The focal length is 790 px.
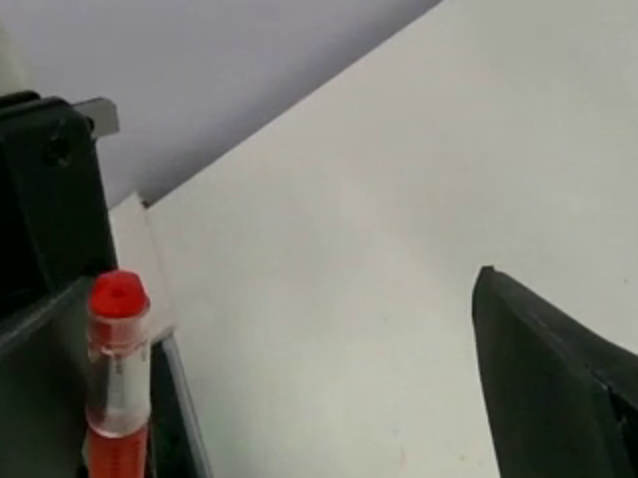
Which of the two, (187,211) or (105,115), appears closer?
(105,115)

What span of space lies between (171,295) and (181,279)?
16mm

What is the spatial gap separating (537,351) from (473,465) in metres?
0.395

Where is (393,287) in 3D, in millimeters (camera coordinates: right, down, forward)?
(53, 34, 572)

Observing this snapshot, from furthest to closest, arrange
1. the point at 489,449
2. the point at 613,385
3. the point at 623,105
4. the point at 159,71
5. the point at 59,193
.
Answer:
1. the point at 159,71
2. the point at 623,105
3. the point at 489,449
4. the point at 59,193
5. the point at 613,385

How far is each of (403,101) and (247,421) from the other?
0.956 ft

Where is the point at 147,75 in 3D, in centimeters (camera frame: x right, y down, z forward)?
(-15.3, -14.6, 69.4)

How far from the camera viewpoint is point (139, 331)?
0.125 m

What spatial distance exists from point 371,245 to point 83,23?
0.987ft

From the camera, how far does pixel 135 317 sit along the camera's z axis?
0.123 meters

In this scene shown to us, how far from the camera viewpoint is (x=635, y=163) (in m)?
0.529

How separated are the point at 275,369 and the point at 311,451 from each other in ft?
0.240

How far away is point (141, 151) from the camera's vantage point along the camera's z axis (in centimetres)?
74.7

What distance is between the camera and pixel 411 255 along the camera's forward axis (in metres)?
0.580

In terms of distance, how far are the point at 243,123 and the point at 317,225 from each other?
0.171 meters

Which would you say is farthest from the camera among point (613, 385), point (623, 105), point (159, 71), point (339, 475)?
point (159, 71)

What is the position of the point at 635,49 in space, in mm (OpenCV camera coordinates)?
(235, -141, 578)

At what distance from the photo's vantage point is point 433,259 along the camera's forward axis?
0.568 m

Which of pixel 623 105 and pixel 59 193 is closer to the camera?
pixel 59 193

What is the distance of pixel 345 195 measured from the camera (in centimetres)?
64.1

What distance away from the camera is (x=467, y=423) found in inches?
19.35

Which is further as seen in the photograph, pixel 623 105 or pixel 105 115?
pixel 623 105

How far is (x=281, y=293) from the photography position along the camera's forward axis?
0.619m
